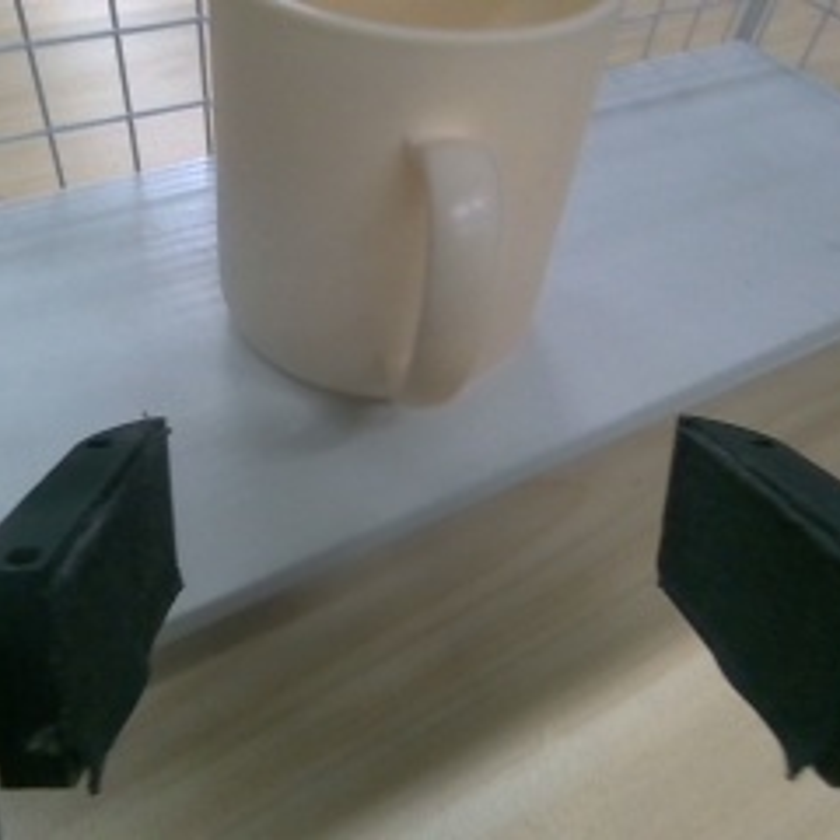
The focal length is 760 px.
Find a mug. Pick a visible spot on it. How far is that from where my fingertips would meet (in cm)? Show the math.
Where the fingertips would meet: at (408, 470), depth ≈ 11.4 cm
Mug: at (390, 194), depth ≈ 14.1 cm
Forward = object depth - fingertip depth = 14.1 - 11.4 = 2.7 cm
Right of the fingertips ≈ -0.1 cm
Down from the fingertips ≈ -4.9 cm
Distance = sqrt(forward^2 + right^2 + down^2) = sqrt(2.7^2 + (-0.1)^2 + (-4.9)^2) = 5.6 cm
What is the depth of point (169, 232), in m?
0.23
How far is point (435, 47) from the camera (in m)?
0.12
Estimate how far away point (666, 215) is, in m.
0.25
